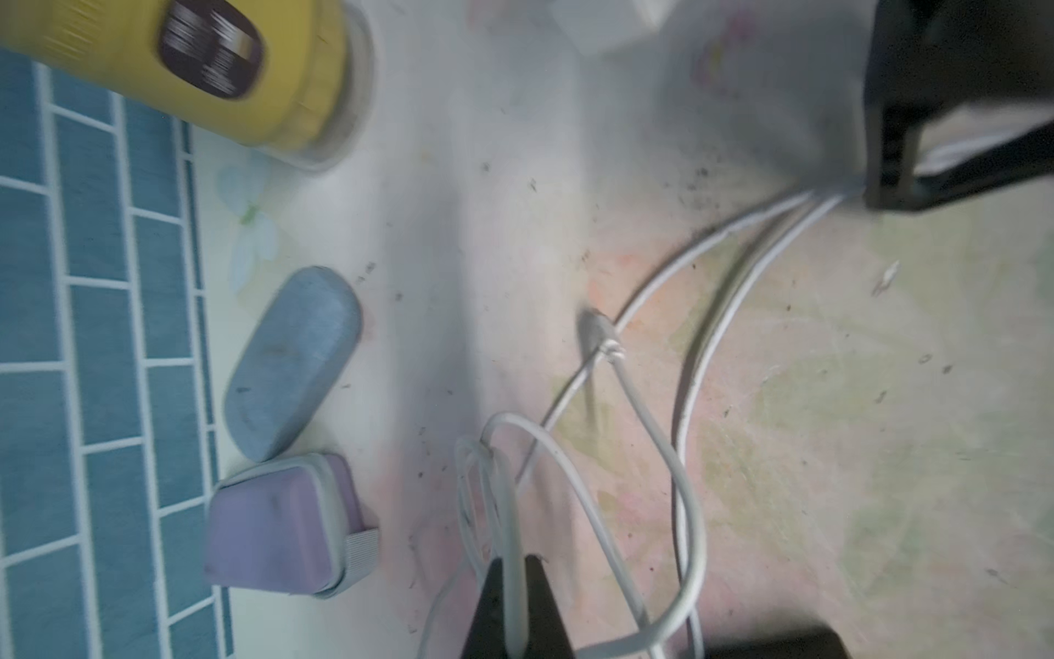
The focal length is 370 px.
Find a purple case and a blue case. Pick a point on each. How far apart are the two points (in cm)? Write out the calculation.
Purple case: pixel (291, 541), depth ≈ 21.9 cm
Blue case: pixel (305, 337), depth ≈ 23.0 cm
Offset across the image ≈ 11.3 cm
Depth offset = 23.0 − 21.9 = 1.1 cm
Total distance = √(offset across the image² + depth offset²) = √(11.3² + 1.1²) = 11.4 cm
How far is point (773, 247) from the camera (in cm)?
14.2
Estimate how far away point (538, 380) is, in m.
0.19
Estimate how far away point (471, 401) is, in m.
0.21
